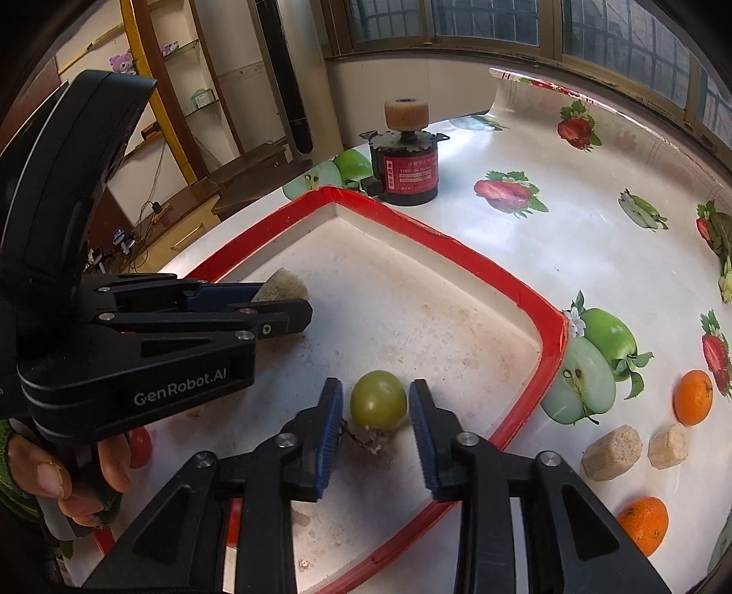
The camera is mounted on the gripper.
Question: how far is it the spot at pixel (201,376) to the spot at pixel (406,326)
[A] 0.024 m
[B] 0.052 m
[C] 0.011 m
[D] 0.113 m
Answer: [D] 0.113 m

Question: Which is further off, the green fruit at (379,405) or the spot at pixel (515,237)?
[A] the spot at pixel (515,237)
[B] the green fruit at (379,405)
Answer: [A] the spot at pixel (515,237)

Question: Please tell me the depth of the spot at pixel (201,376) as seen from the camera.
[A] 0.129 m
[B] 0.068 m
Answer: [B] 0.068 m

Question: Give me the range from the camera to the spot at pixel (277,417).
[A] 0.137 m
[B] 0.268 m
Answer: [A] 0.137 m

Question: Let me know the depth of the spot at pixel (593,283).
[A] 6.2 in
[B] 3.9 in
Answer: [A] 6.2 in

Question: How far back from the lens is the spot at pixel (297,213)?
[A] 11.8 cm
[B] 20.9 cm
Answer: [B] 20.9 cm

